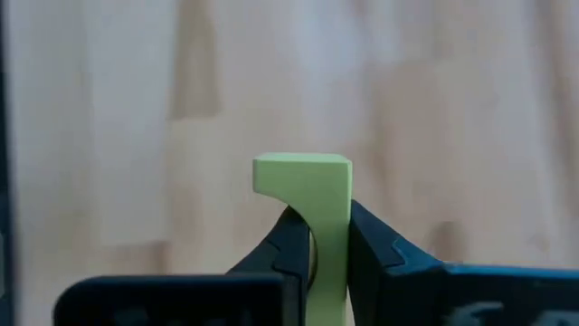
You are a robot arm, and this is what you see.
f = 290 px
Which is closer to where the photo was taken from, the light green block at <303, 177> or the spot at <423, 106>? the light green block at <303, 177>
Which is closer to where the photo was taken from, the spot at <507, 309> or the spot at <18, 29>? the spot at <507, 309>
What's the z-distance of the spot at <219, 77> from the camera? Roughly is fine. 0.17 metres
